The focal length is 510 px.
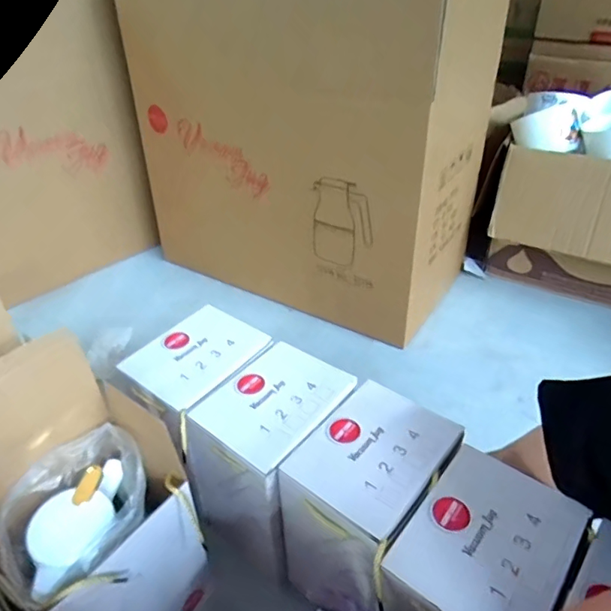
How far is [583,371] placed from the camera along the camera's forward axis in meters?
1.121

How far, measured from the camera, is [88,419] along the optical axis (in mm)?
632

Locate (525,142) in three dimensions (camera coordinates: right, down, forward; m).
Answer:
(0.539, -0.402, 1.260)

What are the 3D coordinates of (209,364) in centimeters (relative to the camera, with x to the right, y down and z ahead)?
(-14.2, 8.7, 76.5)

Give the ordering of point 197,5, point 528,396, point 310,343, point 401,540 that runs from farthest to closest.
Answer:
point 197,5
point 310,343
point 528,396
point 401,540

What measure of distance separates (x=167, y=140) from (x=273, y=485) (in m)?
0.919

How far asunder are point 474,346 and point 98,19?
112.0 cm

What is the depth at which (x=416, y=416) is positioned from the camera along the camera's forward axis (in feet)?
2.180

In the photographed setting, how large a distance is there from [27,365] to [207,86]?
109.5 centimetres

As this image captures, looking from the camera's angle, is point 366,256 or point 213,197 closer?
point 366,256

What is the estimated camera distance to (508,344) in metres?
1.163

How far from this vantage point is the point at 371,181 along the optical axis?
4.183 feet

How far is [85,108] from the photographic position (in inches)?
48.79

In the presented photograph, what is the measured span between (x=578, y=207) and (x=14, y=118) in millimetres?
1296

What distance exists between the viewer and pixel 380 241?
3.562ft

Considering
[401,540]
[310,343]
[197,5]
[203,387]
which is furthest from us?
[197,5]

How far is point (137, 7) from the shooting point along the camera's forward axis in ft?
4.362

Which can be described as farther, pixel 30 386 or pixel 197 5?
pixel 197 5

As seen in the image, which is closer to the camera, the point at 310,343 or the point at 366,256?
the point at 366,256

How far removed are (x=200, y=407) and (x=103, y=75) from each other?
93.0 centimetres

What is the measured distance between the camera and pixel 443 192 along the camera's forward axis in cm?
107.3

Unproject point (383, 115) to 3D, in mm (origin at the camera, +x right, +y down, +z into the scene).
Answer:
(170, -410, 1101)

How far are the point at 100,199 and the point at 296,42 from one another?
66.4 centimetres
